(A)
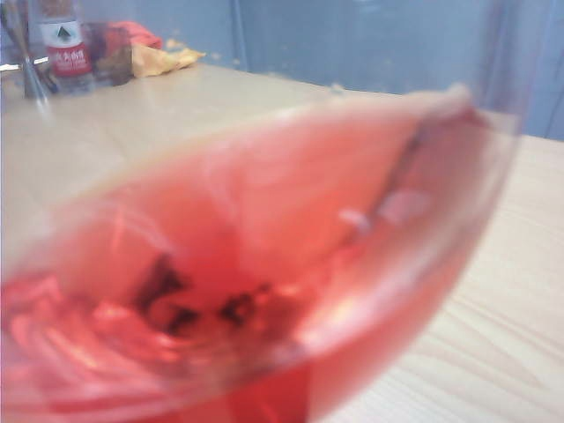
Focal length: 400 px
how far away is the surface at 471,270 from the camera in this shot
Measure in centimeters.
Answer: 28.7 centimetres
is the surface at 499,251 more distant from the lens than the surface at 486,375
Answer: yes
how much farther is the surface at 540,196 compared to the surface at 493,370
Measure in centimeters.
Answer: 17.3 centimetres
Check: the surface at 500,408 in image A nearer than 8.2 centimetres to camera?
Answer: no
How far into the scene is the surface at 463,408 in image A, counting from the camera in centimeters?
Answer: 19.3 centimetres
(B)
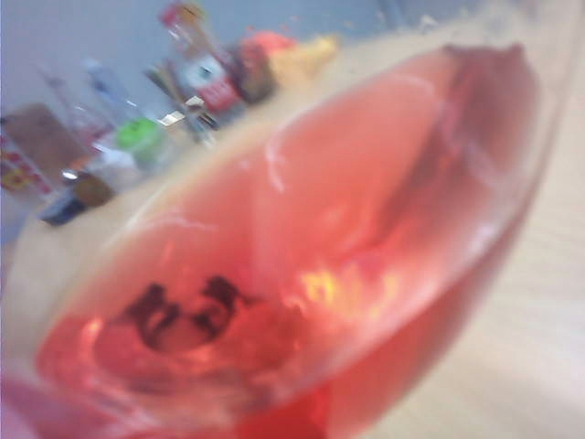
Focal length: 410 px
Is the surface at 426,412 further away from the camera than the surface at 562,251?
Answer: no
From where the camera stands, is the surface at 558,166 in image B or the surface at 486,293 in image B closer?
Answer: the surface at 486,293 in image B
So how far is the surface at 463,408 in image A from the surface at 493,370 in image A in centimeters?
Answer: 3.3 centimetres
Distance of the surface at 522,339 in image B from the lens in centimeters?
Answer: 20.5 centimetres
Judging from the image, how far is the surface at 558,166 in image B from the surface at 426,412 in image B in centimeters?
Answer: 19.9 centimetres
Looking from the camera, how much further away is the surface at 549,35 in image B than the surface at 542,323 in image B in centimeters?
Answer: 25.7 centimetres
